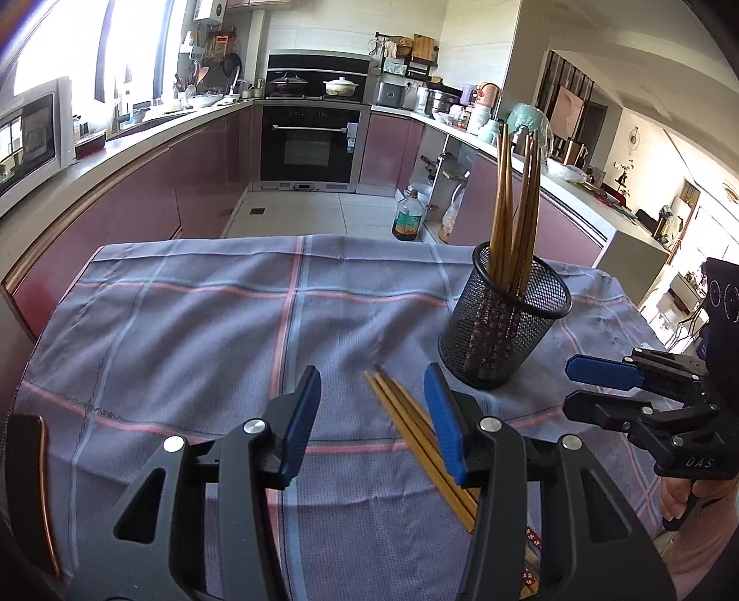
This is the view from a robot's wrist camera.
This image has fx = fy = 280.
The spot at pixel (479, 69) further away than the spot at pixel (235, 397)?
Yep
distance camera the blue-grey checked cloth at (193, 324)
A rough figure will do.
Approximately 21 cm
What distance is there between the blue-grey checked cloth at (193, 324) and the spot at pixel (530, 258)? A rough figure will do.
Approximately 30 cm
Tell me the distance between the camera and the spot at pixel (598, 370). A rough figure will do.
Approximately 14 cm
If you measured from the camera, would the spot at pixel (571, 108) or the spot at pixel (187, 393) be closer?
The spot at pixel (187, 393)
